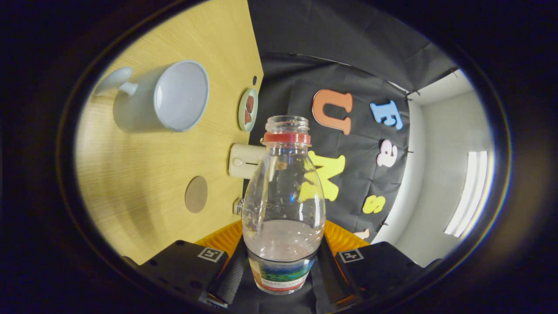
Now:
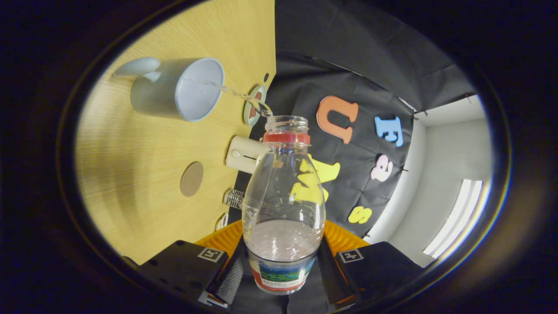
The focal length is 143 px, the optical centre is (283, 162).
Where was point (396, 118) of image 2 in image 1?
[391, 102]
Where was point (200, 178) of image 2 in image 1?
[205, 192]
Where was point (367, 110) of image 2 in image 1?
[361, 98]
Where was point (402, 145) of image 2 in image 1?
[402, 127]
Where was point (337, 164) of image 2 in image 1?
[342, 156]
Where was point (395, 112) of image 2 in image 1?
[388, 96]
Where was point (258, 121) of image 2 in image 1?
[255, 126]
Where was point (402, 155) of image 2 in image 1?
[404, 138]
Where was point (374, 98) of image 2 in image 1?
[365, 86]
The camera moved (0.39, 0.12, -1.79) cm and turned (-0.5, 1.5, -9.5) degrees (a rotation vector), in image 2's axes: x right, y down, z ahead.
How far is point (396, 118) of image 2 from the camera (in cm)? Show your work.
In image 1: (391, 102)
Lens distortion: too large to triangulate
Estimated depth ≈ 90.6 cm
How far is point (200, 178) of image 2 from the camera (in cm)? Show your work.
In image 1: (205, 192)
Lens distortion: too large to triangulate
Estimated depth ≈ 34.5 cm
